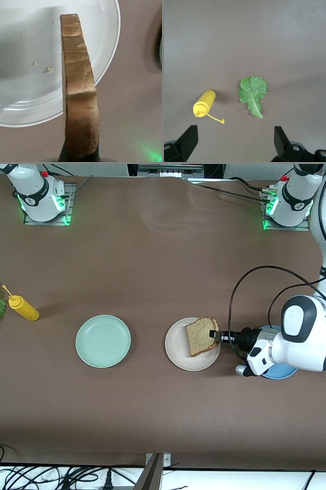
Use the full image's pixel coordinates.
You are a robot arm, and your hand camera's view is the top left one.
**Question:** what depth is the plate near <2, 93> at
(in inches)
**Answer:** About 10.9 inches.

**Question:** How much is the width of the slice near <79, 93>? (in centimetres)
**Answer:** About 1.6 centimetres.

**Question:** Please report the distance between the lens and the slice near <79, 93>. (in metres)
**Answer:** About 0.118 metres.

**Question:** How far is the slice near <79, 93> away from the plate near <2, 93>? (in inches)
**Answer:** About 7.5 inches.

